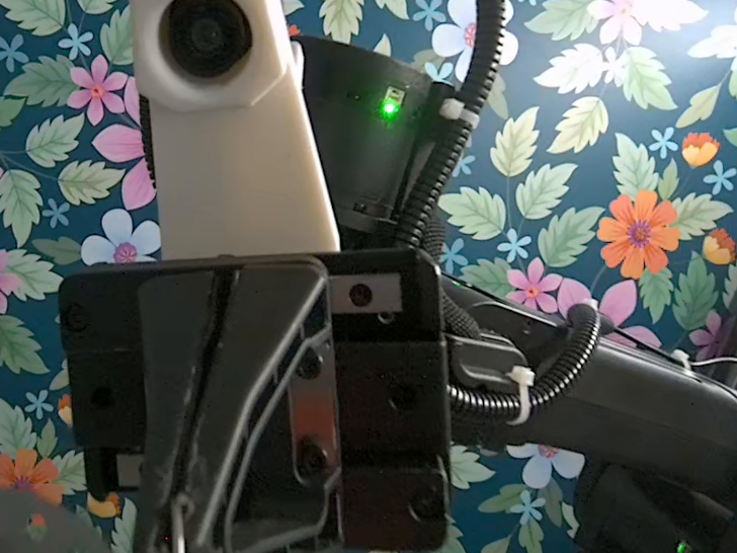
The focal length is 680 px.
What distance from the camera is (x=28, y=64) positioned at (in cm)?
61.8

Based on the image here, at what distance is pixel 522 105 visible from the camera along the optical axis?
30.45 inches

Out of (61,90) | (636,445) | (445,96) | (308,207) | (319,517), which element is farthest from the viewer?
(61,90)

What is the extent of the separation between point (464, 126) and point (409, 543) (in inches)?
5.66

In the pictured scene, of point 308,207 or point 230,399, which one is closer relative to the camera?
point 230,399

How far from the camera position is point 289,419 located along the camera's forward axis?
0.477ft

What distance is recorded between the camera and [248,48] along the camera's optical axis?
0.529 feet

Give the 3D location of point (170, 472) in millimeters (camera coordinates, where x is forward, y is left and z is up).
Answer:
(114, 34, -31)

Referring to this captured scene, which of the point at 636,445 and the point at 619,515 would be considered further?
the point at 619,515

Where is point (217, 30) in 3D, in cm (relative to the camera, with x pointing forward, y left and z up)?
(15.8, 3.7, 5.6)

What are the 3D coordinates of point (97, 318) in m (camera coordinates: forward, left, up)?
(0.182, 0.077, -0.012)

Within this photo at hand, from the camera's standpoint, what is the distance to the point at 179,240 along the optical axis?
183 mm

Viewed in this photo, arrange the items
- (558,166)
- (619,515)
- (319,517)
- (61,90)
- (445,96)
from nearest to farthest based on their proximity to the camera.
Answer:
(319,517) < (445,96) < (619,515) < (61,90) < (558,166)

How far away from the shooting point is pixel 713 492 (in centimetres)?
45.0

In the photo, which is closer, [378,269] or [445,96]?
[378,269]

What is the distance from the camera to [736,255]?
87.0cm

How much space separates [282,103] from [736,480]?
1.221 ft

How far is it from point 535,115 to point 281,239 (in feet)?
2.105

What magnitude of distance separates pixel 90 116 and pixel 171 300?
56.3 centimetres

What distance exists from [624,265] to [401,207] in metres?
0.624

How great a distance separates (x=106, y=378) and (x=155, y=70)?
0.084 meters

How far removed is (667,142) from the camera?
825mm

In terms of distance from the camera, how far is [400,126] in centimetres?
25.6
